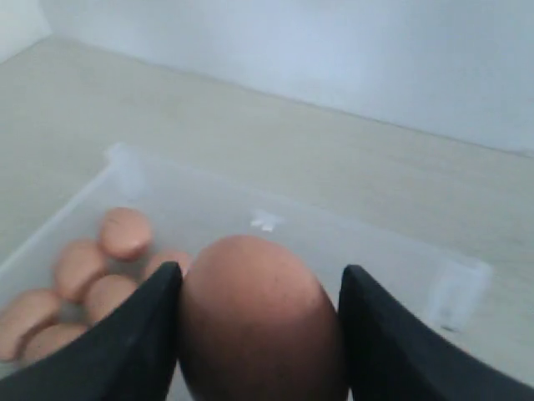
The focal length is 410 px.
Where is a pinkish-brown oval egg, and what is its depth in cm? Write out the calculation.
Position in the image: (125, 230)
Edges: (101, 228), (151, 240)
Size in pixels = sqrt((151 - 101)**2 + (240 - 228)**2) = 51 px
Real size ~ 4.5 cm
Depth = focal length * real size / size in pixels = 410 * 4.5 / 51 = 36.2 cm
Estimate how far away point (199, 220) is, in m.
0.42
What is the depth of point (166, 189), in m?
0.41
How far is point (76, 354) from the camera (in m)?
0.07
